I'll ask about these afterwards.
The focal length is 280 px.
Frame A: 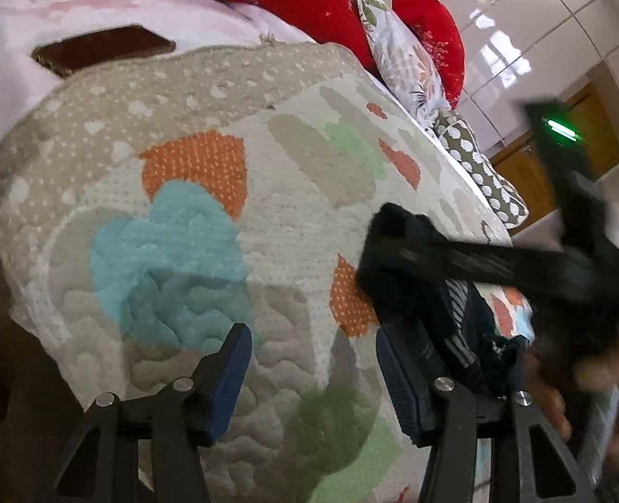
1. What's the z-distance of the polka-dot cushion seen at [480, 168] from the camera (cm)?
68.8 centimeters
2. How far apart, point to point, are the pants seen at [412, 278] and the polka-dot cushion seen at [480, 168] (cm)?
71.6 centimeters
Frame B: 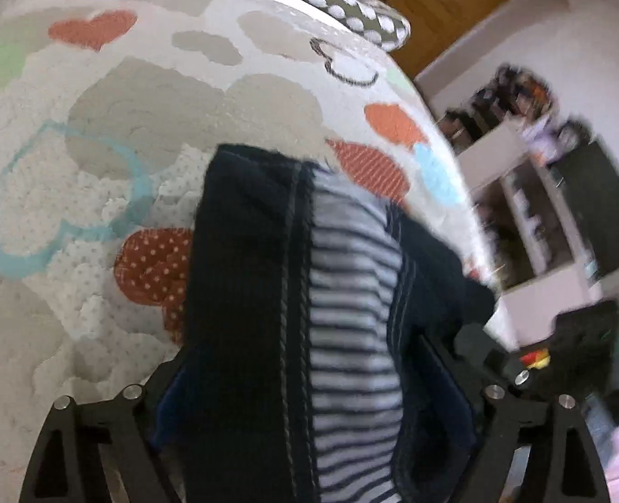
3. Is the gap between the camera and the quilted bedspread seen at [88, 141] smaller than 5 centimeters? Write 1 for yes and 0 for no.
0
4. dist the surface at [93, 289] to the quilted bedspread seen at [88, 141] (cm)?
8.2 centimeters
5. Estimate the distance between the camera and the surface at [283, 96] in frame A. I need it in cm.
28.2 centimeters
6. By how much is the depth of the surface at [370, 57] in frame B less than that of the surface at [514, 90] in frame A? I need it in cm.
101.1 centimeters
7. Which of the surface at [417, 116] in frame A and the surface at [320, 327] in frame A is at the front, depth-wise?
The surface at [320, 327] in frame A
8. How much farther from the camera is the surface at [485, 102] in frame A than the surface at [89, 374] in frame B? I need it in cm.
153.4 centimeters
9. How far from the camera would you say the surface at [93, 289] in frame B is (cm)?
8.9 centimeters
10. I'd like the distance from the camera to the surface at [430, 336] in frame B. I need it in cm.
9.6 centimeters
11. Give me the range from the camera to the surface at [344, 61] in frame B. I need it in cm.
31.9 centimeters
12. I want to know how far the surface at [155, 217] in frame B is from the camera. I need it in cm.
11.6 centimeters
